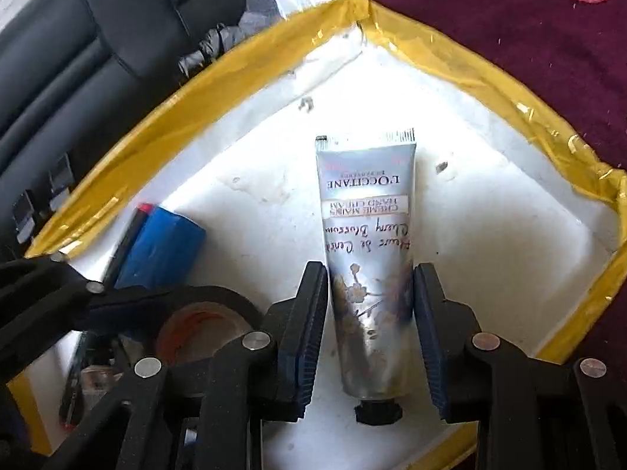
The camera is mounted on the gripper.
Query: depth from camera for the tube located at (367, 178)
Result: Its depth is about 106 millimeters.
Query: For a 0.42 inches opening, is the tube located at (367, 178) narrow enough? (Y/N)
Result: N.
